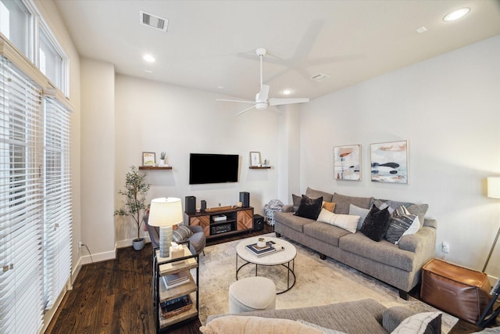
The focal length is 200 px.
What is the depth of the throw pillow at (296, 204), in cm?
421.5
